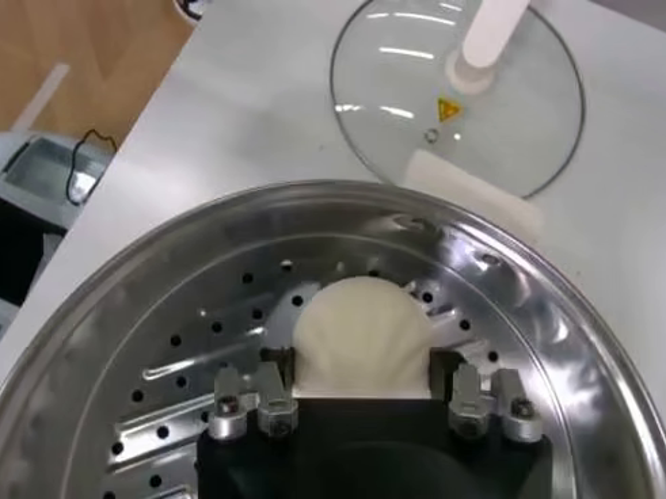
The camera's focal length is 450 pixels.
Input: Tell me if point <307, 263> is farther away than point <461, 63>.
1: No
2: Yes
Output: 1
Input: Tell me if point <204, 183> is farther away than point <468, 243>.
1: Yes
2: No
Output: 1
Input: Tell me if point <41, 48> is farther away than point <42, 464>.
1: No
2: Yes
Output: 2
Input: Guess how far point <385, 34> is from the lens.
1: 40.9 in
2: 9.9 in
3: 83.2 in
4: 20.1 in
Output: 4
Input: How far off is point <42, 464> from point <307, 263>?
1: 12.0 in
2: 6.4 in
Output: 2
